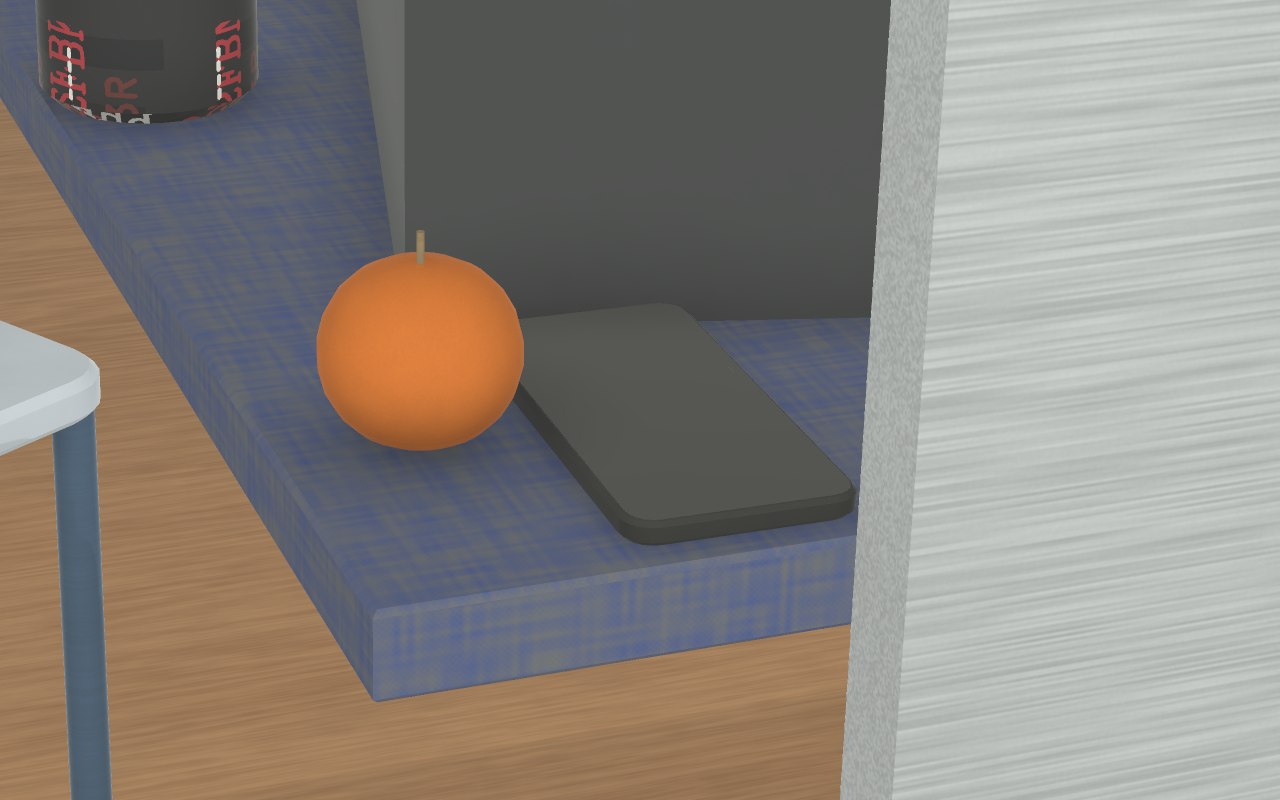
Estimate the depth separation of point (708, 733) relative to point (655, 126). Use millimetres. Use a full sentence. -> Measured from the camera, point (708, 733) sits behind point (655, 126) by 1505 mm.
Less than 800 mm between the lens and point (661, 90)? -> no
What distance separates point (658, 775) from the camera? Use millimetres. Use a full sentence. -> Point (658, 775) is at a depth of 2509 mm.
